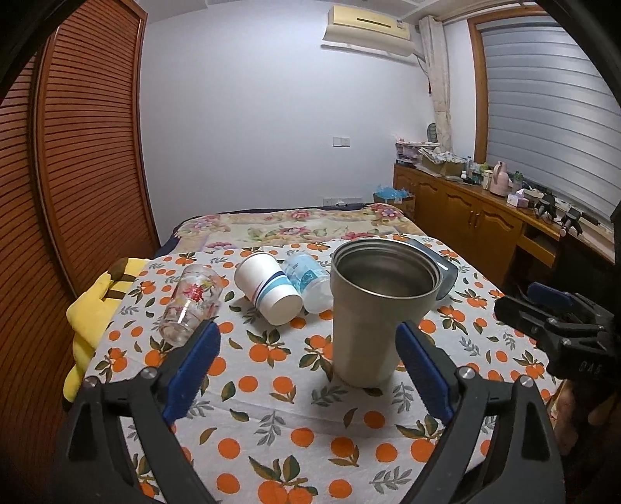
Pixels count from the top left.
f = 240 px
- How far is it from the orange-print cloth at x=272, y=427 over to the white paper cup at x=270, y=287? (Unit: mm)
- 161 mm
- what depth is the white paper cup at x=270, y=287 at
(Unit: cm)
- 28.4 cm
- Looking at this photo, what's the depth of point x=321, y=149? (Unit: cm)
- 206.8 cm
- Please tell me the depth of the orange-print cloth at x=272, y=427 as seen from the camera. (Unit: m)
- 0.177 m
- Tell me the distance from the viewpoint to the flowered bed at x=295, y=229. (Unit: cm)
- 124.3 cm
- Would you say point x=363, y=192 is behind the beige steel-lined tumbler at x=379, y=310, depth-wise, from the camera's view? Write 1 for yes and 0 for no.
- 1
